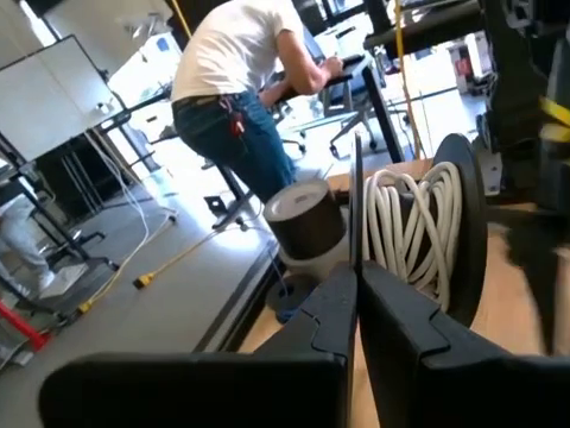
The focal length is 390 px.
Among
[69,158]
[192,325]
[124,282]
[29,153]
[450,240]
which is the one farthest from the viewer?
[69,158]

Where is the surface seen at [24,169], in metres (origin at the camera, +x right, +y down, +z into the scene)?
(-1.906, -0.326, 2.945)

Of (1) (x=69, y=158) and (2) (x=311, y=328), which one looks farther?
(1) (x=69, y=158)

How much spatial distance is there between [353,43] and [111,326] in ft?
7.408

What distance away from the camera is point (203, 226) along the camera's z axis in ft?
10.583

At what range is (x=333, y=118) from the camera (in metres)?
3.438

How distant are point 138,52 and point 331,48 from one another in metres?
2.655

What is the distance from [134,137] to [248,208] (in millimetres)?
2417

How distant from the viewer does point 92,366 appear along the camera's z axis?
3.6 cm

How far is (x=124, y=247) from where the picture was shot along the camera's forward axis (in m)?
3.633

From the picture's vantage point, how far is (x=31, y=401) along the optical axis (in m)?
2.239

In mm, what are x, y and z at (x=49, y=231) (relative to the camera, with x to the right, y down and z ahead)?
(-2137, 159, 3635)

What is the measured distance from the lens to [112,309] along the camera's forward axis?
272.6 cm

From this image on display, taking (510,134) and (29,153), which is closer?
(510,134)

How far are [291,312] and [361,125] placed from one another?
9.495ft

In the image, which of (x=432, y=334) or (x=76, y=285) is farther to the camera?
(x=76, y=285)

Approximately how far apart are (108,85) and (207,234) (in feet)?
7.020

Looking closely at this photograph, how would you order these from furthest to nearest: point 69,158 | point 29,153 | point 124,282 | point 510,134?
point 69,158, point 29,153, point 124,282, point 510,134

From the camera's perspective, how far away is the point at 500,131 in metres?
0.476

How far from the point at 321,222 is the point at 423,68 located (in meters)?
3.281

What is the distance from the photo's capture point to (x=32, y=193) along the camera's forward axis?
3.119 m

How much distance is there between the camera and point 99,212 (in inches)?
198.63

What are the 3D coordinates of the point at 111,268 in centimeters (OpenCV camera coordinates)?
(-143.3, 44.9, 327.5)
